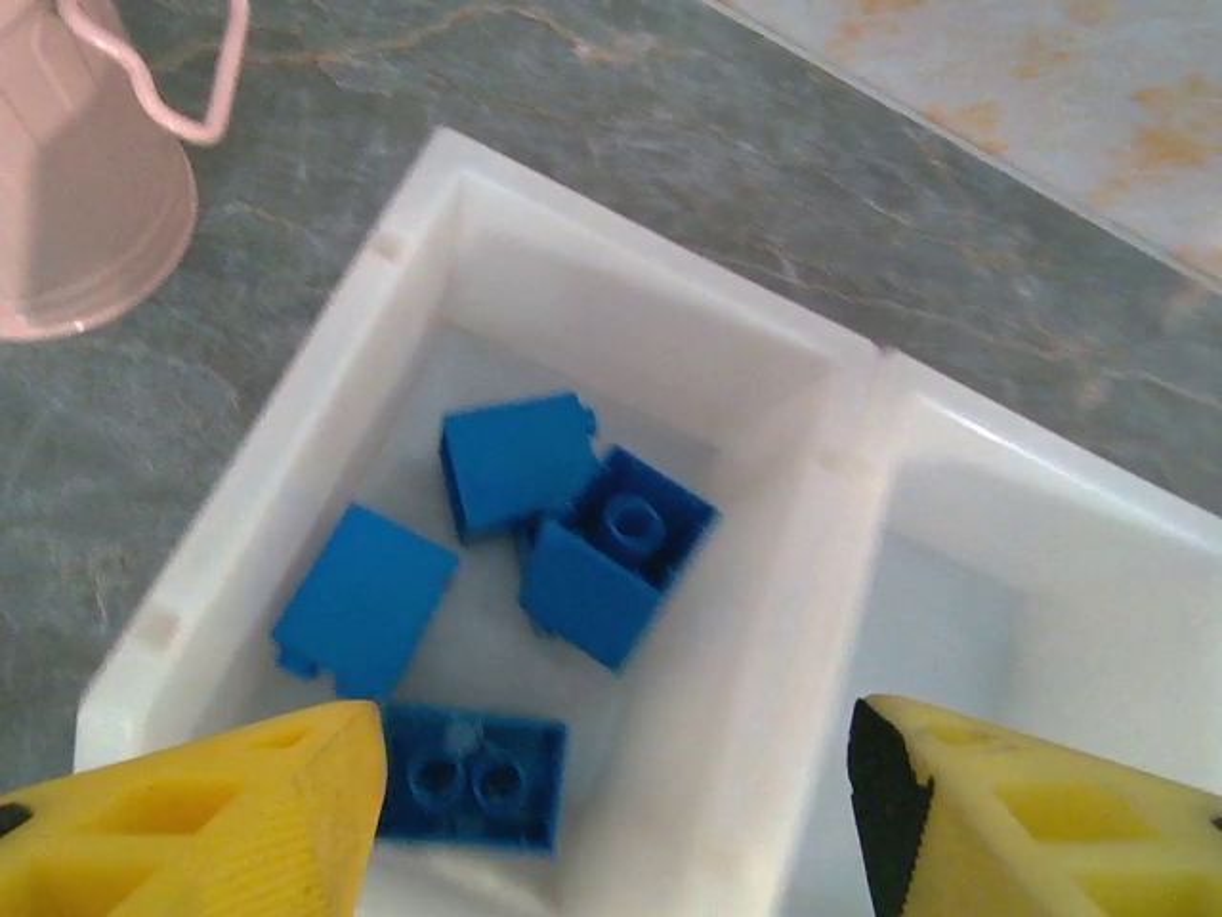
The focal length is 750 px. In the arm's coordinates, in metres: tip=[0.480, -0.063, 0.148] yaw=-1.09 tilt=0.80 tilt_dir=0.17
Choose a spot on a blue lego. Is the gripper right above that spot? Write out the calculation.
Blue lego: pixel (354, 621)
Going straight down, the gripper lands at: (493, 715)
Error right in the image: about -0.035 m
Error up in the image: about 0.023 m
Image right, in the arm's axes = (cos(yaw), sin(yaw)) = (cos(-1.09), sin(-1.09)) = (0.462, -0.887)
Image up, in the arm's axes = (-sin(yaw), cos(yaw)) = (0.887, 0.462)
Move = error right * image right + error up * image up = -0.035 * (0.462, -0.887) + 0.023 * (0.887, 0.462) = (0.004, 0.042) m
Target = tip + move = (0.480, -0.063) + (0.004, 0.042) = (0.484, -0.021) m
Distance to move = sqrt(0.004^2 + 0.042^2) = 0.042 m
Lined up (within 0.02 m)? 0.042 >= 0.02, so no
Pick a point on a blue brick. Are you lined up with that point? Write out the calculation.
Blue brick: pixel (472, 778)
Going straight down, the gripper lands at: (493, 715)
Error right in the image: about -0.004 m
Error up in the image: about -0.015 m
Image right, in the arm's axes = (cos(yaw), sin(yaw)) = (cos(-1.09), sin(-1.09)) = (0.462, -0.887)
Image up, in the arm's axes = (-sin(yaw), cos(yaw)) = (0.887, 0.462)
Move = error right * image right + error up * image up = -0.004 * (0.462, -0.887) + (-0.015) * (0.887, 0.462) = (-0.015, -0.003) m
Target = tip + move = (0.480, -0.063) + (-0.015, -0.003) = (0.465, -0.066) m
Distance to move = sqrt((-0.015)^2 + (-0.003)^2) = 0.015 m
Lined up (within 0.02 m)? 0.015 < 0.02, so yes
